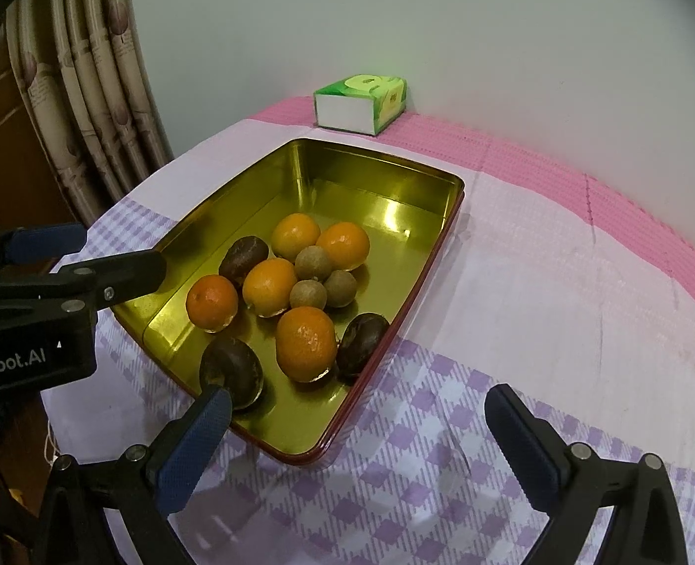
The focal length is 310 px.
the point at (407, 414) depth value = 16 cm
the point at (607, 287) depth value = 21 cm
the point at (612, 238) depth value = 26 cm
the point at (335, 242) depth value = 20 cm
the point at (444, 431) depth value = 15 cm
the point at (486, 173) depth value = 32 cm
